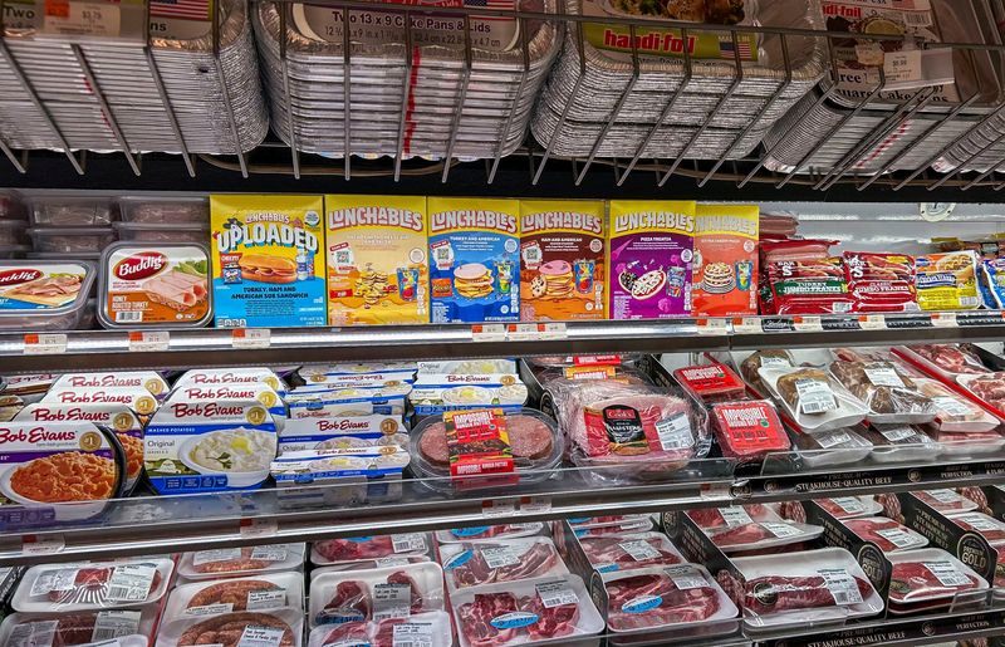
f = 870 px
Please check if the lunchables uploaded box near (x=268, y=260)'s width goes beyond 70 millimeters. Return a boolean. true
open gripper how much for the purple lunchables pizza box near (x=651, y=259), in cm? The purple lunchables pizza box near (x=651, y=259): about 11.4 centimeters.
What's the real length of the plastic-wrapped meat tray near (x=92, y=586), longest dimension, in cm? Roughly 22.0 centimeters.
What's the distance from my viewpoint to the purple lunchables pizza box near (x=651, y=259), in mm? 1231 millimeters, roughly.
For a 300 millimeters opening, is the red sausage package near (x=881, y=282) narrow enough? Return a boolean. true
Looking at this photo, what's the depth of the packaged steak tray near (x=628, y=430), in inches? About 47.7 inches from the camera.
